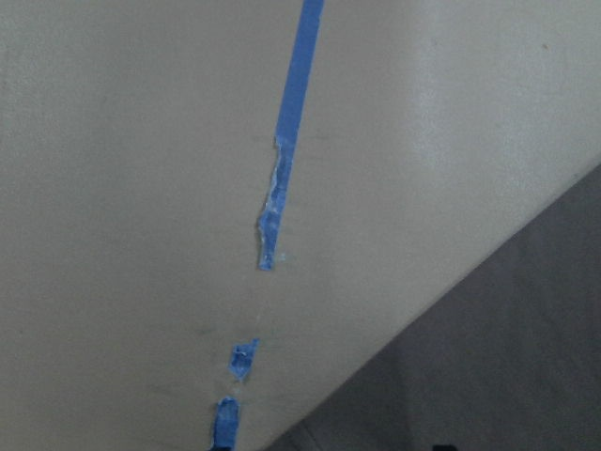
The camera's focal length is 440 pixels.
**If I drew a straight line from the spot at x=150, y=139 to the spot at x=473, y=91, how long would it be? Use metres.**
Roughly 0.153m.

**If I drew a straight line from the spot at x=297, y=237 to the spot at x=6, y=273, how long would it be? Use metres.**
Roughly 0.113m.

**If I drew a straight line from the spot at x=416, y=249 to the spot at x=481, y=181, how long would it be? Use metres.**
Roughly 0.046m.

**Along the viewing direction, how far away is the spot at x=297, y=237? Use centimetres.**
Roughly 18.2cm from the viewpoint.

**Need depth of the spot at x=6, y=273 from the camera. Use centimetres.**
The camera is 16.6cm from the spot at x=6, y=273.

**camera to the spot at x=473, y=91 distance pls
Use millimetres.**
Roughly 212mm.

